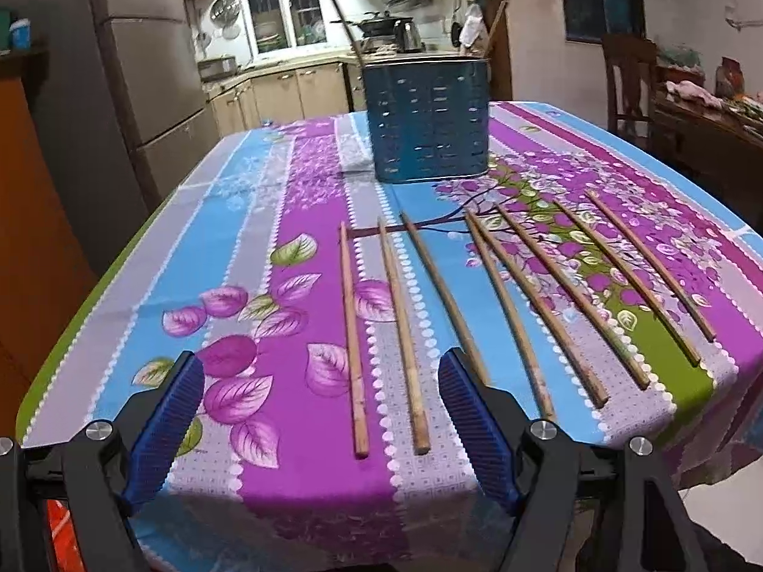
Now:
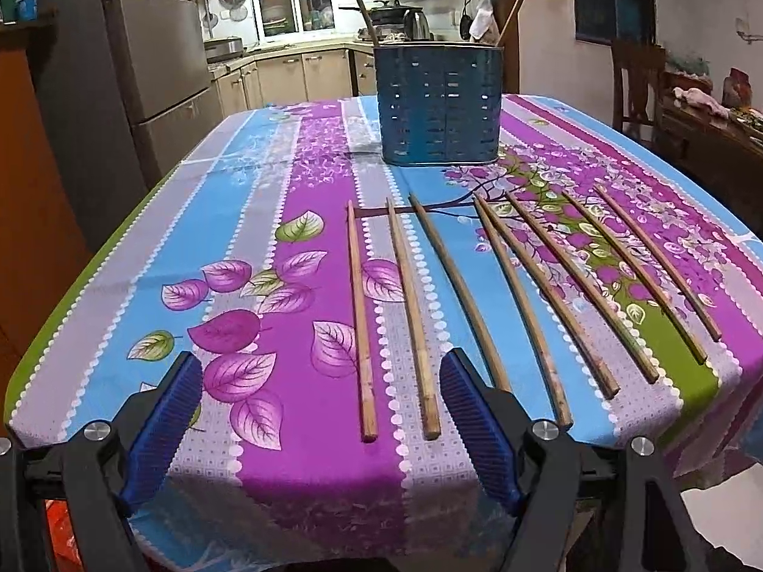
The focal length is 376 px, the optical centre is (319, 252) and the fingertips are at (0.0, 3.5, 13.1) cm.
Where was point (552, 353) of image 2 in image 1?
[541, 365]
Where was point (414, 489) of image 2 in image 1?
[406, 502]
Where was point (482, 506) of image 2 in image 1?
[476, 513]
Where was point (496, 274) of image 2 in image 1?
[485, 289]
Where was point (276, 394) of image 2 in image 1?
[273, 415]
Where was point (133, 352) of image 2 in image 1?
[137, 378]
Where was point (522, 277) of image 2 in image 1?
[511, 291]
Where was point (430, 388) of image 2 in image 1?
[420, 405]
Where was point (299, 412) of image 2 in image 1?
[295, 432]
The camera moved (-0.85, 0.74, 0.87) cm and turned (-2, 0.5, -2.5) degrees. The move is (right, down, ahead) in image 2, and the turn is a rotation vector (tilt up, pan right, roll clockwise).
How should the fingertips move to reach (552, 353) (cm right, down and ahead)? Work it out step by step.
Same point in image 1: (541, 365)
Lens distortion: too large to triangulate
Estimated depth ≈ 18.4 cm
Right of the camera ≈ 13.6 cm
Down from the camera ≈ 5.9 cm
Offset = (right, down, depth) − fingertips = (13.6, 5.9, 18.4) − (0.0, 3.5, 13.1) = (13.6, 2.4, 5.3) cm
Would closing now pinch that exact spot? no
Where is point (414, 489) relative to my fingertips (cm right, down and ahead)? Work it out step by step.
Same point in image 1: (406, 502)
Lens distortion: too large to triangulate
Estimated depth ≈ 14.3 cm
Right of the camera ≈ 4.3 cm
Down from the camera ≈ 10.8 cm
Offset = (right, down, depth) − fingertips = (4.3, 10.8, 14.3) − (0.0, 3.5, 13.1) = (4.3, 7.3, 1.2) cm
Would closing now pinch that exact spot? no
